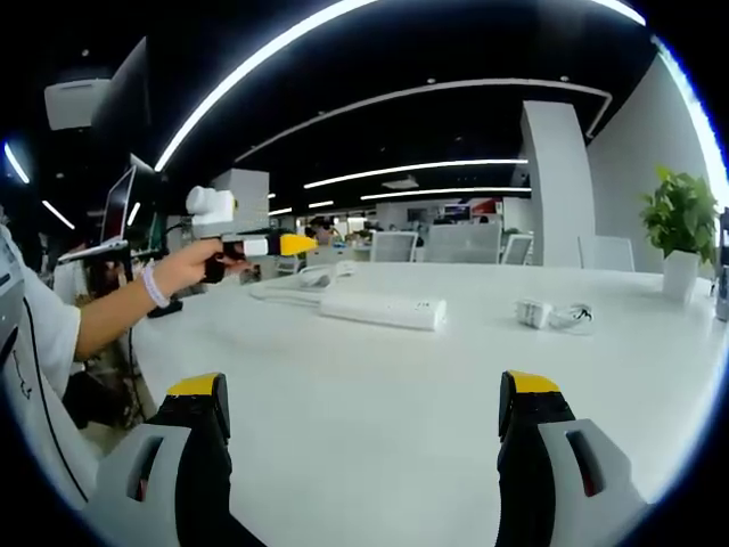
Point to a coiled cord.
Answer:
[553, 315]

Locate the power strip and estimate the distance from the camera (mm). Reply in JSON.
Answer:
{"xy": [383, 309], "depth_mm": 364}

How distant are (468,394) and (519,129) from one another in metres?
3.99

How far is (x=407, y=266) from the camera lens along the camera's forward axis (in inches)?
41.86

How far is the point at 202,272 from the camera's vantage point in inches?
11.54

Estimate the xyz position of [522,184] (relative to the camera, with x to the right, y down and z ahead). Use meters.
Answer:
(3.164, -1.773, 3.826)

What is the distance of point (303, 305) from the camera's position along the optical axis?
0.48 m

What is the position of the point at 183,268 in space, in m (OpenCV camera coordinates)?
(-0.250, -0.006, 0.267)

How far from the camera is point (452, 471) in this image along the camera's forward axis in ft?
0.33

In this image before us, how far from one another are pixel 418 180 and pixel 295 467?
16.346 ft

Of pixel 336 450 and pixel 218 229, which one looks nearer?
pixel 336 450

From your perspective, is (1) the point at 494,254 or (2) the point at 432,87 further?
(2) the point at 432,87

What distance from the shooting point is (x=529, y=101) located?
1778 mm

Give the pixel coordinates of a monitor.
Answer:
(122,210)

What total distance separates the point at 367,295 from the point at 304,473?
0.33 m

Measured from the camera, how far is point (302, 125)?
9.701 feet

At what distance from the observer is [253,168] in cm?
451.0

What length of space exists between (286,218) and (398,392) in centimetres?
513.6

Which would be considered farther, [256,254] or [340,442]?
[256,254]

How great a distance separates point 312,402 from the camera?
0.586 feet
